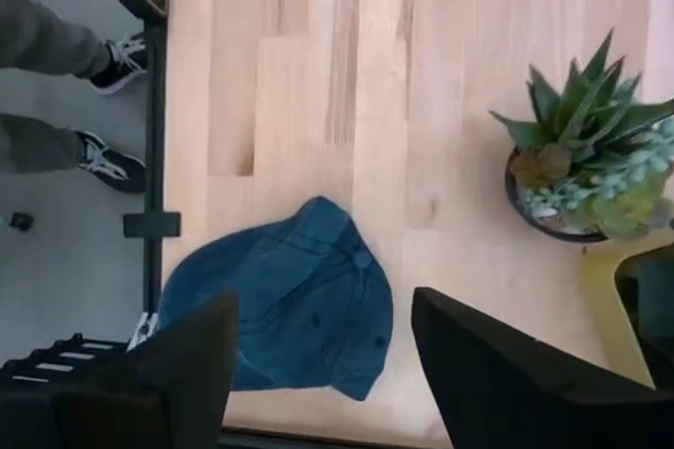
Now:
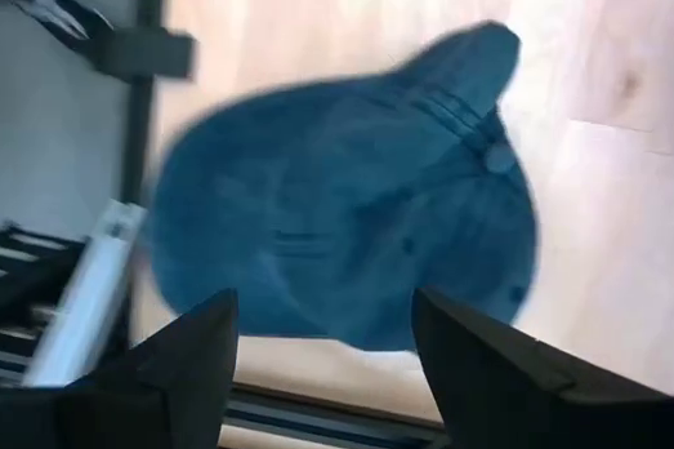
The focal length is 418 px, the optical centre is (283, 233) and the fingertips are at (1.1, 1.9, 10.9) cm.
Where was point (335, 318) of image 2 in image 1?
[271, 368]
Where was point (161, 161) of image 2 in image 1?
[165, 286]
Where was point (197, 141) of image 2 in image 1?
[183, 271]
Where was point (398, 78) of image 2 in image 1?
[289, 223]
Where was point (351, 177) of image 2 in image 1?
[266, 284]
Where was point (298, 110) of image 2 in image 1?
[238, 247]
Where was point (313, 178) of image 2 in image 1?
[246, 287]
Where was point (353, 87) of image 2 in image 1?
[267, 230]
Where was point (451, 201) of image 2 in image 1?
[341, 288]
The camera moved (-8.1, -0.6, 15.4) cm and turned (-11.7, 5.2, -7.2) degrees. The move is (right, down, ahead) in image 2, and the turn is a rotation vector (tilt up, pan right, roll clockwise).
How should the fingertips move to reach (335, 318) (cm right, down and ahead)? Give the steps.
Same point in image 1: (271, 368)
Lens distortion: small
Corrected for the turn = (271, 368) rotated by (11.7, -5.2, 7.2) degrees = (223, 274)
Shift in x = 223 - 335 = -112 px
Pixels from centre = 223 - 283 = -60 px
Depth = (focal length * move right - pixels from centre * move ahead) / shift = (418 * (-8.1) - (-60) * 15.4) / (-112) = (-3385.8 - (-924)) / (-112) = -2461.8 / (-112) = 22.0 cm
Right of the camera = (x - centre x) * depth / focal length = (335 - 283) * 22.0 / 418 = 2.7 cm
Down from the camera = (y - centre y) * depth / focal length = (318 - 233) * 22.0 / 418 = 4.5 cm
From the fingertips = (right, down, depth) - fingertips = (2.7, 4.5, 22.0) - (1.1, 1.9, 10.9) = (1.6, 2.6, 11.1) cm
Between the fingers? no
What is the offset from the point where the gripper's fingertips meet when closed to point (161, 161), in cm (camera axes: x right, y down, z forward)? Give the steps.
Same point in image 1: (165, 286)
Lens distortion: small
Corrected for the turn = (165, 286) rotated by (11.7, -5.2, 7.2) degrees = (123, 183)
Shift in x = 123 - 161 = -38 px
Pixels from centre = 123 - 283 = -160 px
Depth = (focal length * move right - pixels from centre * move ahead) / shift = (418 * (-8.1) - (-160) * 15.4) / (-38) = (-3385.8 - (-2464)) / (-38) = -921.8 / (-38) = 24.3 cm
Right of the camera = (x - centre x) * depth / focal length = (161 - 283) * 24.3 / 418 = -7.1 cm
Down from the camera = (y - centre y) * depth / focal length = (161 - 233) * 24.3 / 418 = -4.2 cm
From the fingertips = (right, down, depth) - fingertips = (-7.1, -4.2, 24.3) - (1.1, 1.9, 10.9) = (-8.2, -6.1, 13.4) cm
Between the fingers? no
